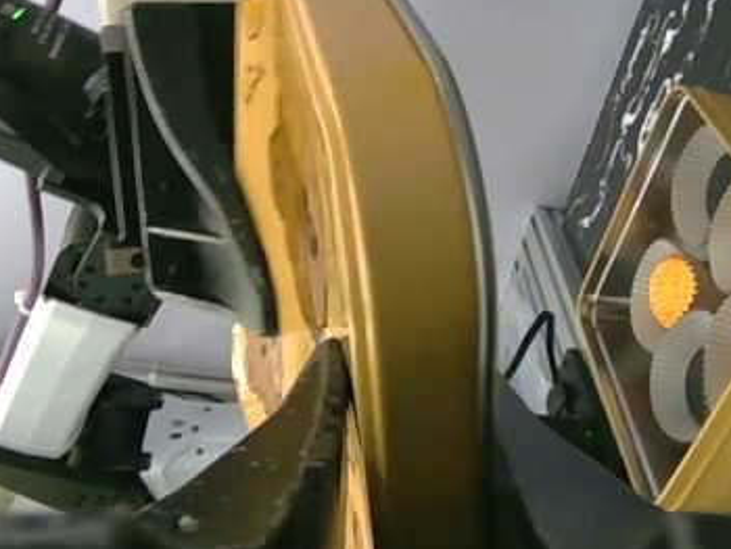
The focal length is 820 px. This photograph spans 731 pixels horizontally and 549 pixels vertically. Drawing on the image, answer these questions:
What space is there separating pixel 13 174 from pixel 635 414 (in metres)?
0.633

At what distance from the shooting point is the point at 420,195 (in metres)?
0.096

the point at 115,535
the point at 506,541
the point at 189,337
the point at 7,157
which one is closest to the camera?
the point at 115,535

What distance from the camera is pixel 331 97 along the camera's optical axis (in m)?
0.102

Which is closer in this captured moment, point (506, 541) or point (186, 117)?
point (506, 541)

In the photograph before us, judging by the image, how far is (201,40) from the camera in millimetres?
282

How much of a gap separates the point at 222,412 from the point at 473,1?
41.8 cm

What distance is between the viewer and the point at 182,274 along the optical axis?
0.935 feet

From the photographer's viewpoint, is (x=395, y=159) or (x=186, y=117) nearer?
(x=395, y=159)

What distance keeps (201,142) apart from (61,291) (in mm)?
211

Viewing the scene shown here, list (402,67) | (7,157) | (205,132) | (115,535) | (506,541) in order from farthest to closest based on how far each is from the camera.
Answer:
(7,157), (205,132), (402,67), (506,541), (115,535)

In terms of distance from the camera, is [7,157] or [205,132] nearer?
[205,132]

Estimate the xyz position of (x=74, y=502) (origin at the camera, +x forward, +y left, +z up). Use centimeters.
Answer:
(56.9, 19.6, -15.3)

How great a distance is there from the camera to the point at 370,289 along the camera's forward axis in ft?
0.308

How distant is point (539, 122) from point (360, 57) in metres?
0.722

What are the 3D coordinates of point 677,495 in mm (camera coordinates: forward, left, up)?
(413, -161, -114)

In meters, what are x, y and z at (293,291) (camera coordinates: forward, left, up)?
(0.213, 0.018, -0.004)

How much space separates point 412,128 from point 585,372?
597 mm

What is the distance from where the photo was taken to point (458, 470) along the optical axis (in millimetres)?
99

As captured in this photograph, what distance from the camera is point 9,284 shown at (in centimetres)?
90.3

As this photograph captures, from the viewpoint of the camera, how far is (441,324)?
0.095m

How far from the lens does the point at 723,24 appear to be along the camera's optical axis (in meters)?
0.526
